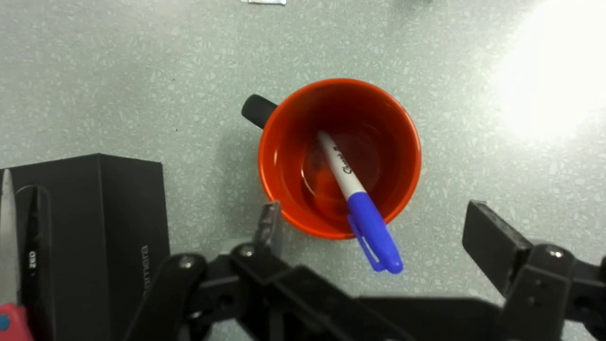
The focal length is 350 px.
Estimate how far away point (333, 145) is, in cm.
23.5
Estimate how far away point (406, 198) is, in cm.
18.0
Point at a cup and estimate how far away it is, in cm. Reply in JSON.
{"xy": [339, 105], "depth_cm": 22.2}
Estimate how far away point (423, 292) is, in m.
0.258
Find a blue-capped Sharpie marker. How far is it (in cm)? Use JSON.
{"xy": [367, 223], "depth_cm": 16.8}
